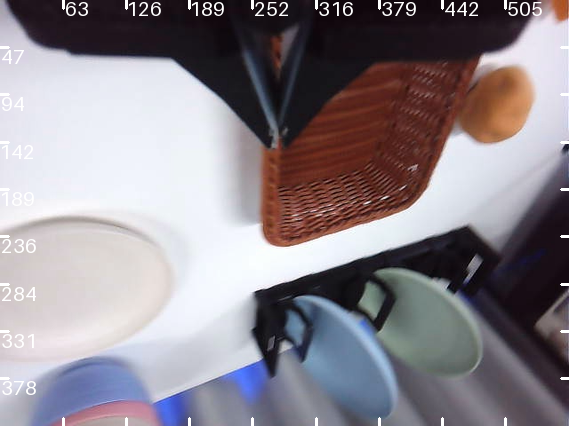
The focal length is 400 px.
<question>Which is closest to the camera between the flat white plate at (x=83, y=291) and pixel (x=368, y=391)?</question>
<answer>the flat white plate at (x=83, y=291)</answer>
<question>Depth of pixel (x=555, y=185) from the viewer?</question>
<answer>74.4 cm</answer>
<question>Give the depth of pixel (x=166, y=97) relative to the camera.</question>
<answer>32.2 cm</answer>
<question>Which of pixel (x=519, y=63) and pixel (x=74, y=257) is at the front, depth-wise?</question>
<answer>pixel (x=74, y=257)</answer>
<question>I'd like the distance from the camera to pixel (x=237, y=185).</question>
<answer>42.0 cm</answer>
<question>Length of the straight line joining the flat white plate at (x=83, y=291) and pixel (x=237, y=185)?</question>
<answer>19.9 cm</answer>
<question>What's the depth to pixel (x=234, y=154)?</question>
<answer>39.1 cm</answer>
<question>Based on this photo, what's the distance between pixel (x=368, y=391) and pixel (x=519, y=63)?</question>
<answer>46.0 cm</answer>
